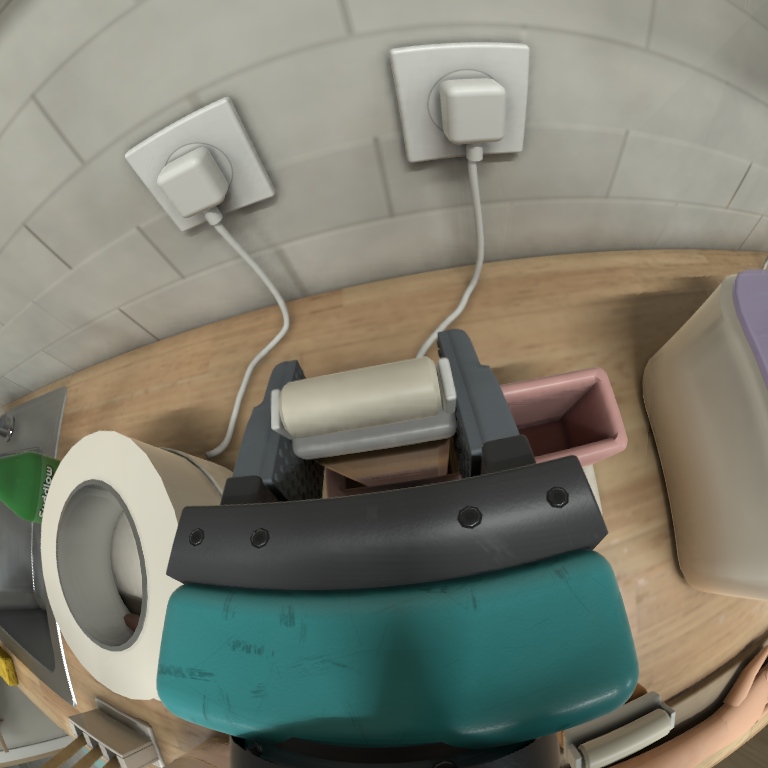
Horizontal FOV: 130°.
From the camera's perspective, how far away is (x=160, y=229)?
21.4cm

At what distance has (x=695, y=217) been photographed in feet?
0.759

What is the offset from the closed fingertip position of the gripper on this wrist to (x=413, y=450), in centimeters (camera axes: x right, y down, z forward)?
(1.2, 2.1, -2.6)

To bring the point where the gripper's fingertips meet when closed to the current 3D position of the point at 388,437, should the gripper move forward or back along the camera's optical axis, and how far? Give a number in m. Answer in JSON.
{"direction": "back", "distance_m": 0.037}

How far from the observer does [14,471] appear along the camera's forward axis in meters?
0.192

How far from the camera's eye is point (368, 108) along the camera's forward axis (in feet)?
0.531

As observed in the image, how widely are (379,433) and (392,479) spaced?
70mm

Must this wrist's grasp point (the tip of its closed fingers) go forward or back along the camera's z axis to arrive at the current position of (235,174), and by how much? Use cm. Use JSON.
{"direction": "forward", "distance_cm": 5.1}

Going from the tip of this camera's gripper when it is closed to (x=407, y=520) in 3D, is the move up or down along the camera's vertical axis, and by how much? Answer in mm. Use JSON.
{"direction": "down", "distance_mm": 26}

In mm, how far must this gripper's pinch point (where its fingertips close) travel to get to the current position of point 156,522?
141

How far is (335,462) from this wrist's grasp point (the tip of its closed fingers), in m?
0.037

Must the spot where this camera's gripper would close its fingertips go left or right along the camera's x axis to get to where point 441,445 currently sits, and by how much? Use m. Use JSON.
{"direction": "right", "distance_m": 0.021}

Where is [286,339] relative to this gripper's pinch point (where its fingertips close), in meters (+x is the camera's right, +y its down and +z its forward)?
(-0.090, -0.042, 0.182)

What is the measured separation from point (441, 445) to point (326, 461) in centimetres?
3.8

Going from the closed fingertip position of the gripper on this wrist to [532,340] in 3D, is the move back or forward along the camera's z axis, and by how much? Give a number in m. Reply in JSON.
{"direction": "forward", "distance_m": 0.140}

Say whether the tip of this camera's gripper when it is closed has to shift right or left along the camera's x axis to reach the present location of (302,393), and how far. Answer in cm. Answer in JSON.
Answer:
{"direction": "left", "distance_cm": 1.8}

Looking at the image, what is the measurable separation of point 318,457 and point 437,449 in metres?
0.038

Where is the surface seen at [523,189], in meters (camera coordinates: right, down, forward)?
(0.113, -0.158, 0.228)

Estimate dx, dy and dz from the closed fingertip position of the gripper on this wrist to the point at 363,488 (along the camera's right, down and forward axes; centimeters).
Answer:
(-0.6, 4.8, 1.8)

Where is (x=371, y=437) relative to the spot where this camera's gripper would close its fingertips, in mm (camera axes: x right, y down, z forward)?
(-1, 16, -36)
